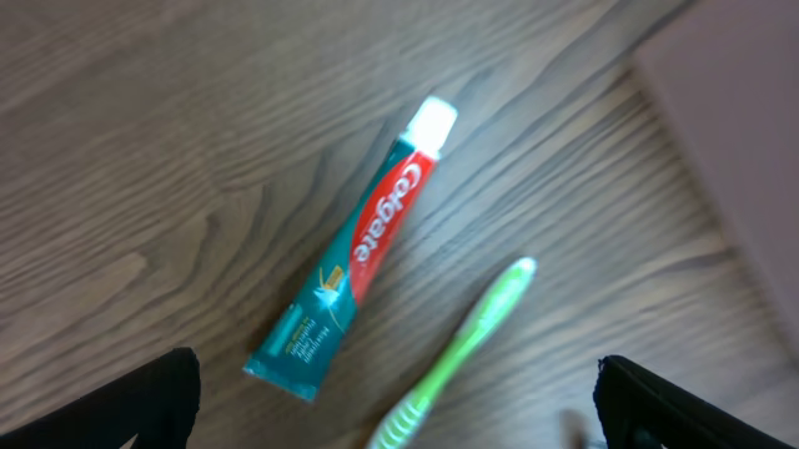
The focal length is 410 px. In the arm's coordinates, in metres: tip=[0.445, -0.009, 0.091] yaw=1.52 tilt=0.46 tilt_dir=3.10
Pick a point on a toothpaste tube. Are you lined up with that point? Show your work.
Toothpaste tube: pixel (290, 362)
Where the gripper would land: (400, 297)
Gap right in the picture ~ -0.050 m
Gap up in the picture ~ -0.028 m
Picture right, in the arm's axes = (cos(yaw), sin(yaw)) = (cos(1.52), sin(1.52)) = (0.051, 0.999)
Picture up, in the arm's axes = (-sin(yaw), cos(yaw)) = (-0.999, 0.051)
Move = gap right * picture right + gap up * picture up = -0.050 * (0.051, 0.999) + (-0.028) * (-0.999, 0.051) = (0.025, -0.051) m
Goal = tip + move = (0.445, -0.009) + (0.025, -0.051) = (0.470, -0.060) m
Distance to move = sqrt(0.025**2 + (-0.051)**2) = 0.057 m
Lined up (within 0.02 m)? 0.057 >= 0.02, so no
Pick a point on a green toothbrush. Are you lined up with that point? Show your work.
Green toothbrush: pixel (397, 428)
Where the gripper would land: (400, 297)
Gap right in the picture ~ -0.001 m
Gap up in the picture ~ -0.058 m
Picture right, in the arm's axes = (cos(yaw), sin(yaw)) = (cos(1.52), sin(1.52)) = (0.051, 0.999)
Picture up, in the arm's axes = (-sin(yaw), cos(yaw)) = (-0.999, 0.051)
Move = gap right * picture right + gap up * picture up = -0.001 * (0.051, 0.999) + (-0.058) * (-0.999, 0.051) = (0.058, -0.004) m
Goal = tip + move = (0.445, -0.009) + (0.058, -0.004) = (0.503, -0.013) m
Distance to move = sqrt(0.058**2 + (-0.004)**2) = 0.058 m
Lined up (within 0.02 m)? 0.058 >= 0.02, so no
